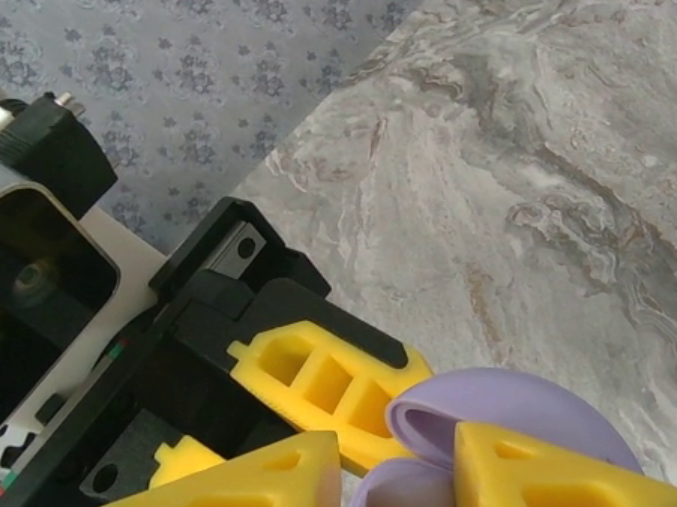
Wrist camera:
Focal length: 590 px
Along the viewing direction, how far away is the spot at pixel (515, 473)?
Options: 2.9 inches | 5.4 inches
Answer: 2.9 inches
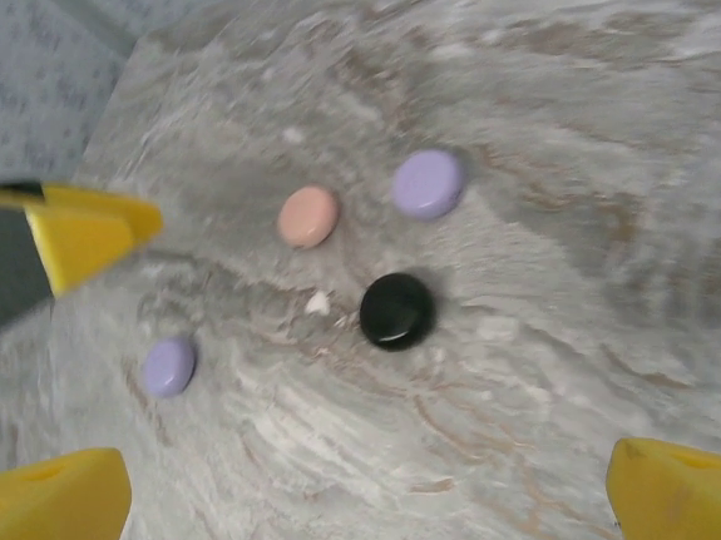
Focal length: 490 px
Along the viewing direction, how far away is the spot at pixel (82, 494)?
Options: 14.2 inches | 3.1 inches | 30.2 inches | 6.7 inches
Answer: 3.1 inches
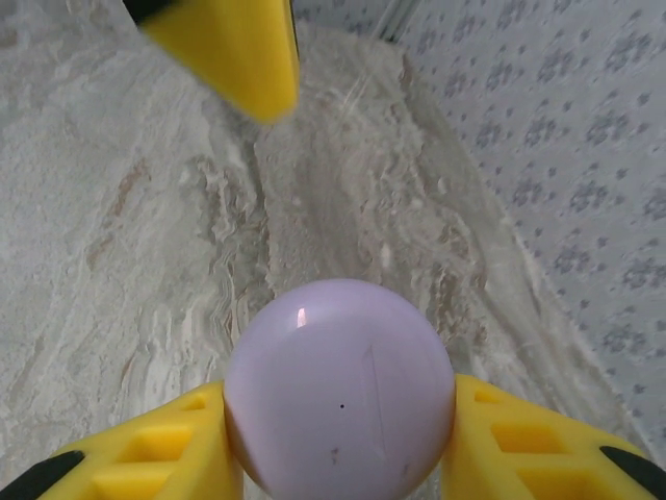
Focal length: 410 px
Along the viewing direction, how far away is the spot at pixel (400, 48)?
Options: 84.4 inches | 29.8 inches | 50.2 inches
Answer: 29.8 inches
